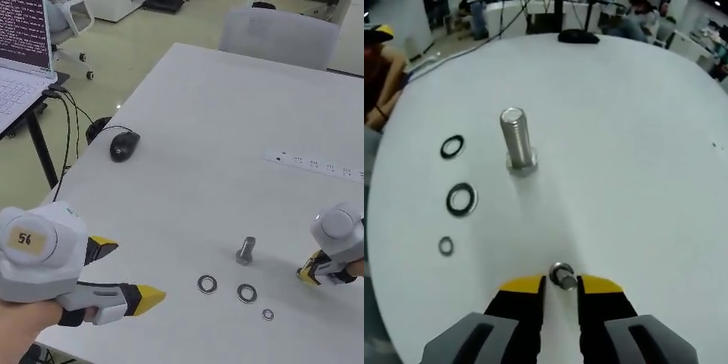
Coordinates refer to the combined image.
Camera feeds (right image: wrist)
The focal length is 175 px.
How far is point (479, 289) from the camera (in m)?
0.128
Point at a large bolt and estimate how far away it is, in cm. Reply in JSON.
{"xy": [517, 142], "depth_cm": 12.7}
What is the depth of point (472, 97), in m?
0.210
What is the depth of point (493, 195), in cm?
15.9
